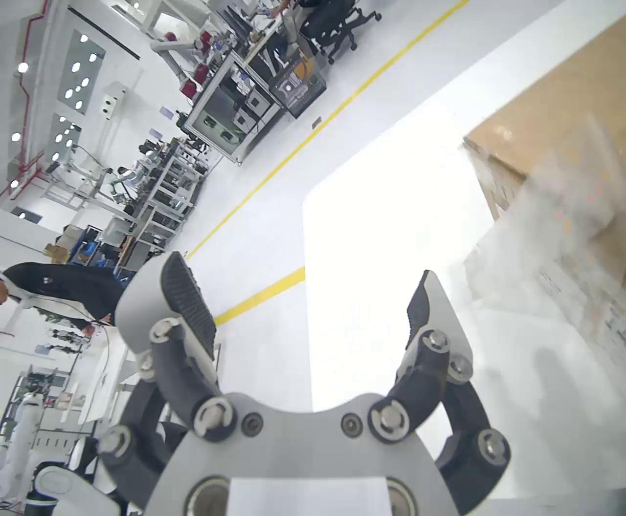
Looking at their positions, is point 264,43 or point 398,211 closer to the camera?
point 398,211

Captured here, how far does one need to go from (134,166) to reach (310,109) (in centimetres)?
414.0

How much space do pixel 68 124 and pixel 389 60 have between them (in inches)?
260.93

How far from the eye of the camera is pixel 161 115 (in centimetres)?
500.1

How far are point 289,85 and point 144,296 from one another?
3.002 m

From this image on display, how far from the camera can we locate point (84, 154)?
5088 mm

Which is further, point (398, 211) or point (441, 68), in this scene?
point (441, 68)

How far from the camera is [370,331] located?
0.346 meters

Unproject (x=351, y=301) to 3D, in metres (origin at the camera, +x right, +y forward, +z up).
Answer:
(0.077, 0.391, -0.068)

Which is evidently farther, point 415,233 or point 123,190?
point 123,190

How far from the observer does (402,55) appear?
1.700 metres

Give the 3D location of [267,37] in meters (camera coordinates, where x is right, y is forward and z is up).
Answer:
(-0.379, 2.250, 2.265)

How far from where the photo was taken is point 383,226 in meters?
0.407

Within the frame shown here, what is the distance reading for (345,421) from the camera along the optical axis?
61 mm

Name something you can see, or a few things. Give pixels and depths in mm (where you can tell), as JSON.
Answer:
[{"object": "box", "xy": [562, 123]}, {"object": "bright tabletop", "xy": [382, 219], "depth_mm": 415}]

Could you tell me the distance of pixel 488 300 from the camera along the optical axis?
0.849ft

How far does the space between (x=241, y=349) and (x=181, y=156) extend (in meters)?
4.938

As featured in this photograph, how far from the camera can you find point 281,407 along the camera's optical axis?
44.89 inches
